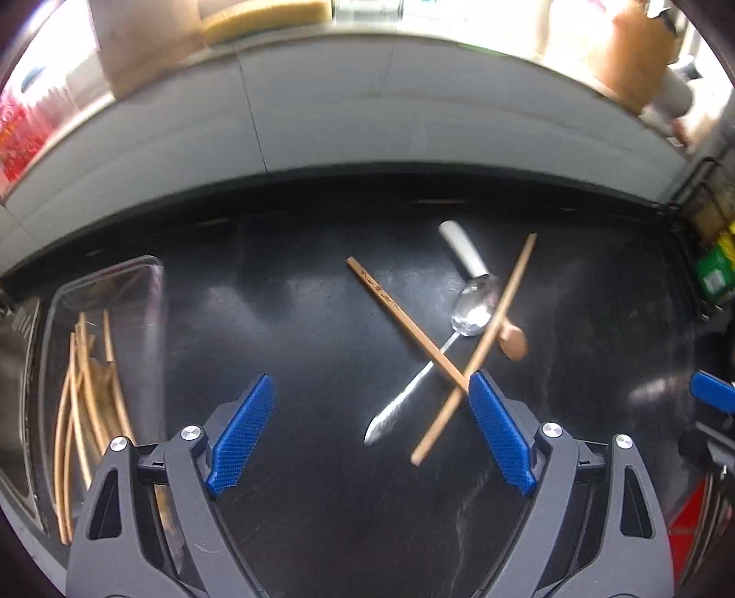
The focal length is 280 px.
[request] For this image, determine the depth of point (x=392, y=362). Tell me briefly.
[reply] The estimated depth of point (x=392, y=362) from the camera is 211 mm.
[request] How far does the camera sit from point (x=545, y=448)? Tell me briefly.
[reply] The estimated depth of point (x=545, y=448) from the camera is 63 mm.
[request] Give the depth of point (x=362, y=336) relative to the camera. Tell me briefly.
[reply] Looking through the camera, point (x=362, y=336) is about 219 mm away.
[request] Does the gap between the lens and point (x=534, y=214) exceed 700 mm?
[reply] no
